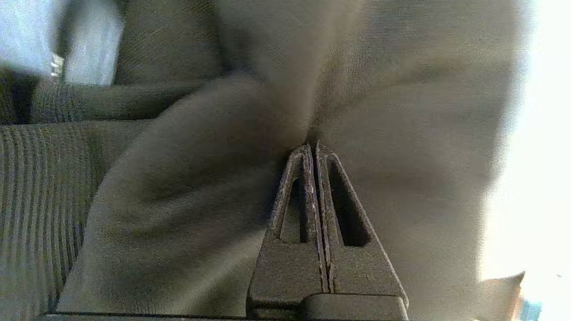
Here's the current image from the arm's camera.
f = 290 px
If I'm looking through this camera, how far away is pixel (466, 154)? -> 15.1 cm
Can you estimate how far pixel (480, 100) is from pixel (407, 137)? -> 4.3 cm
Camera-to-pixel (391, 177) range? -> 14.5 cm
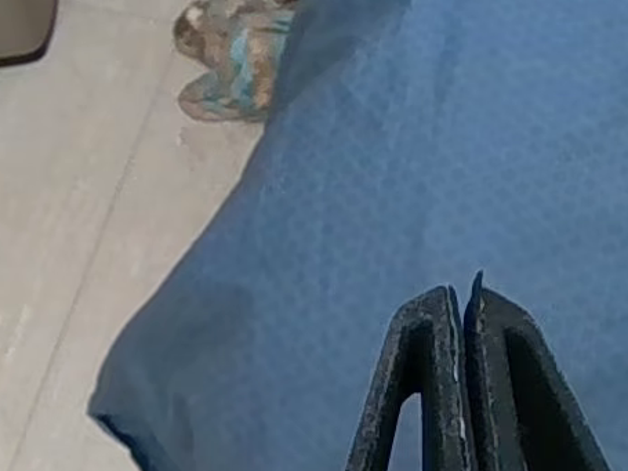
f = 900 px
If I'm looking through this camera, how far away is pixel (585, 357)? -> 31.4 cm
Can you estimate how far pixel (458, 4) is from pixel (527, 50)? -> 3.3 cm
Camera-to-pixel (458, 4) range? -> 36.6 cm
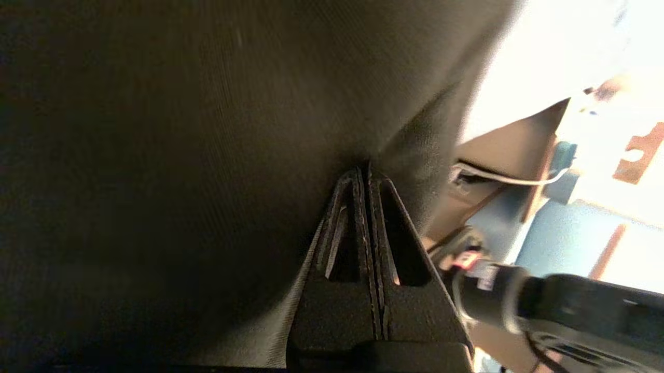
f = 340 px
If I'm looking through this camera, how far away is pixel (647, 347)? -> 28.7 cm
Can you estimate how far pixel (511, 279) is from pixel (577, 305)? -> 6.6 cm
Camera-to-pixel (511, 279) range? -> 38.4 cm
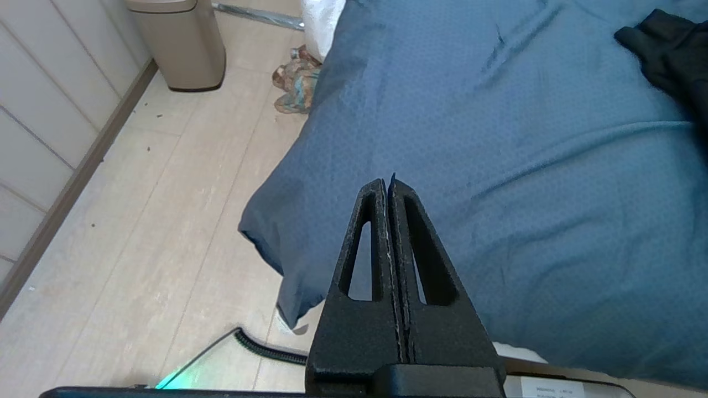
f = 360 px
If I'm looking through this camera, how far away is pixel (603, 136)? -> 34.5 cm
Can you estimate how far pixel (435, 147) is from pixel (530, 92)? -> 12.6 cm
Camera-to-pixel (415, 94) range? -> 34.6 cm
